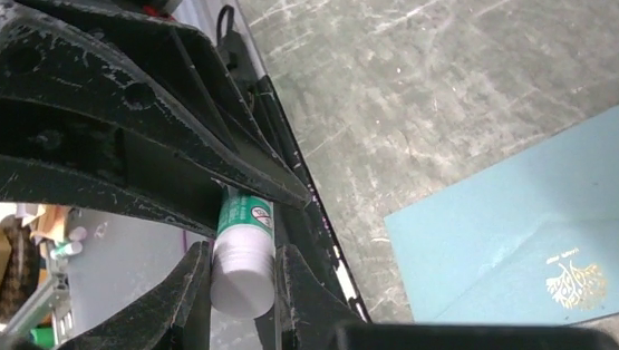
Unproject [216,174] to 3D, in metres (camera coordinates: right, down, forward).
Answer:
(-0.031, 0.000, 0.157)

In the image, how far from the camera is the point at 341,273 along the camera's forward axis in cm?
41.1

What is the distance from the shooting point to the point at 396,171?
15.51 inches

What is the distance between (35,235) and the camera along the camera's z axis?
801 mm

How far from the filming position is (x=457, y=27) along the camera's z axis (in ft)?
1.248

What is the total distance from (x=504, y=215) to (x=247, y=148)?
0.224 m

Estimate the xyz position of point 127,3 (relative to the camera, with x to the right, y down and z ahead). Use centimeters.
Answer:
(-5.9, -5.5, 15.2)

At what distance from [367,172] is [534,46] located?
5.95 inches

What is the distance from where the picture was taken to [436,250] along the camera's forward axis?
0.359 meters

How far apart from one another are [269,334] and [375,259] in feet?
0.436

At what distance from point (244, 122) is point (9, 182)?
0.277 feet

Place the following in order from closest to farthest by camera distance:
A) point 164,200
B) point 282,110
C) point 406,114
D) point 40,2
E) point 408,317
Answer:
point 40,2
point 164,200
point 408,317
point 406,114
point 282,110

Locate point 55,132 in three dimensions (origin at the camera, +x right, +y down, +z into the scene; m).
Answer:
(-0.078, -0.013, 0.142)

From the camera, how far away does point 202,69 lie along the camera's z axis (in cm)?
18.0

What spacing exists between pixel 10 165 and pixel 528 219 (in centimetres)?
29.8

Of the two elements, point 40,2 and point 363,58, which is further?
point 363,58

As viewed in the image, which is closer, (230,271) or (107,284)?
(230,271)

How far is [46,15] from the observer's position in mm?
101

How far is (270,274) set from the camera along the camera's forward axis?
0.451ft

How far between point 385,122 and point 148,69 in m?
0.273

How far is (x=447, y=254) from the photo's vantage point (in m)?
0.352

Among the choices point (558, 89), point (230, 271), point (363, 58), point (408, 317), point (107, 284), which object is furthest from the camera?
point (107, 284)
